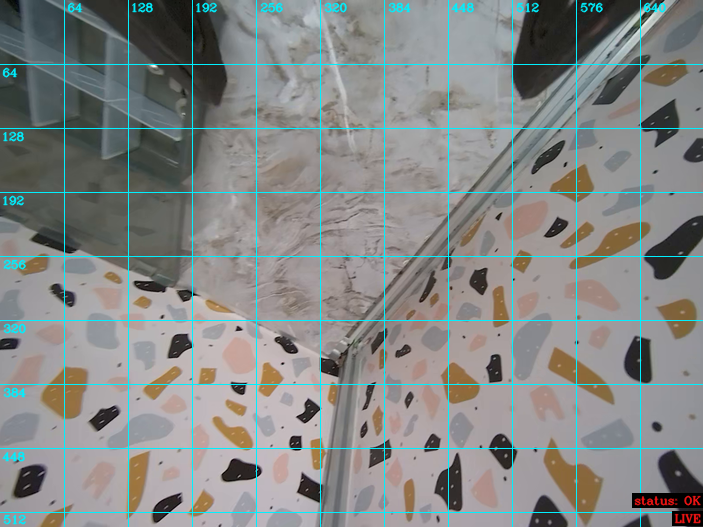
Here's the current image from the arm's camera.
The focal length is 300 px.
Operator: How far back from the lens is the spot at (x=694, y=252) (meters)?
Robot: 0.198 meters.
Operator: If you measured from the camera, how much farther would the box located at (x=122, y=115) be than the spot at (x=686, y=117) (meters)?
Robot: 0.104 meters.
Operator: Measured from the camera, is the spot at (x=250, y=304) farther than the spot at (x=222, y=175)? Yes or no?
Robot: Yes.
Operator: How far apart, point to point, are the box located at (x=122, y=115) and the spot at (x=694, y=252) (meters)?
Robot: 0.546 meters.
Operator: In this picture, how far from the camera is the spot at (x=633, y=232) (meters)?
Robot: 0.241 meters.
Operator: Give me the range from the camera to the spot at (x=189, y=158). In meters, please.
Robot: 0.375 meters.
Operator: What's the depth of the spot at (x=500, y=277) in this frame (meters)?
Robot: 0.361 meters.
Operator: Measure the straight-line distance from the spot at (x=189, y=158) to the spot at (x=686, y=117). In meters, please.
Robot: 0.516 meters.
